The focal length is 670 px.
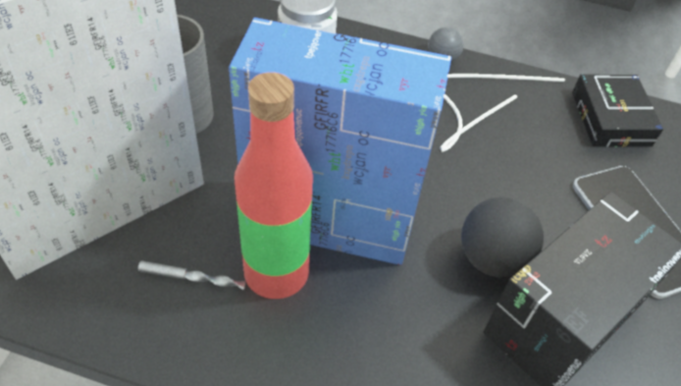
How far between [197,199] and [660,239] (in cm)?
42.8

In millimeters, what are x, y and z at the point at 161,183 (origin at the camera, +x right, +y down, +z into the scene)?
(-171, -9, 637)

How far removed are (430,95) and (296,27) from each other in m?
0.12

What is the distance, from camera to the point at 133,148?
1.914 feet

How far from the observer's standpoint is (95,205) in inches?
23.65

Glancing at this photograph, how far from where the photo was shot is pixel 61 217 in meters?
0.58

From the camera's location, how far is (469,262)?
0.64 metres

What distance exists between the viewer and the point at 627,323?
2.003 ft

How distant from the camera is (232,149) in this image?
71.2 cm

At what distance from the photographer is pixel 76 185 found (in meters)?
0.57

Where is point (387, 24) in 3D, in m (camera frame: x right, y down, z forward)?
(0.133, -0.482, 1.901)

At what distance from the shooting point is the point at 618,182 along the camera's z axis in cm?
70.6

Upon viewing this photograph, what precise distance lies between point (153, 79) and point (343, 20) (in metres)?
0.38

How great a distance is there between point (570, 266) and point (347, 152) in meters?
0.20

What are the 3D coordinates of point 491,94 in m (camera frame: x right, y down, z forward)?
(0.179, -0.117, 0.790)

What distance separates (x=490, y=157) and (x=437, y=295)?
0.19 metres

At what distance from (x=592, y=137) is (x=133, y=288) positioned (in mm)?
514

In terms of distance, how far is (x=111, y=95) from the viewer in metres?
0.53
